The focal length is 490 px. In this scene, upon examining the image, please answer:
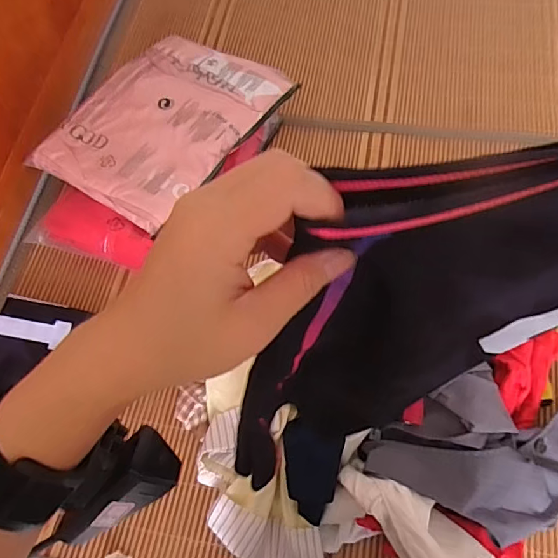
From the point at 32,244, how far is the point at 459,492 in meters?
0.79

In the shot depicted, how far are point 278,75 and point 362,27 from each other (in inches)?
12.51

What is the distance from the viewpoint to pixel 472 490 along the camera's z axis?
0.60 metres

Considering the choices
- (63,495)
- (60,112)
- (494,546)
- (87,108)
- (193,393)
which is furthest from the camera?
(60,112)

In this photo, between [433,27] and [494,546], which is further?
[433,27]

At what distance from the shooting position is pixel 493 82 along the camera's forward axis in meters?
1.04

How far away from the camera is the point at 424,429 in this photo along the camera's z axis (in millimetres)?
656

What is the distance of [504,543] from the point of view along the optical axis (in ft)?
2.01

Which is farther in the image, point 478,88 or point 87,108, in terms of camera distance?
point 478,88

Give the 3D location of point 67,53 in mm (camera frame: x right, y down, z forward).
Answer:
(-426, -455, 986)

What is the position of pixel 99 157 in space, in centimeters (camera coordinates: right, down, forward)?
(-30.8, -20.8, 84.0)

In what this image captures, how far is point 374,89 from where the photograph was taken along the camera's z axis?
1056mm

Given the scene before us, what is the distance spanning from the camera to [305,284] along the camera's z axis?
20.8 centimetres

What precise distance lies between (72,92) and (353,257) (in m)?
1.00

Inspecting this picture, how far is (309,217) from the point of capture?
0.602 feet

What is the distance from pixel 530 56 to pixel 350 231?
3.707 feet

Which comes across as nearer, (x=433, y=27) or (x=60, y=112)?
(x=60, y=112)

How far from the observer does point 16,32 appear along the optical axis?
84.4 centimetres

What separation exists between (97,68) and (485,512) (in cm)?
110.8

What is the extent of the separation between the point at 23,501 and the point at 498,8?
1340 mm

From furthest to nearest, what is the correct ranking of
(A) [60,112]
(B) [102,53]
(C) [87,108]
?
(B) [102,53] > (A) [60,112] > (C) [87,108]

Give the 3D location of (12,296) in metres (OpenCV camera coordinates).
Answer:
(-0.477, 0.031, 0.874)

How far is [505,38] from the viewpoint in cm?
110.6
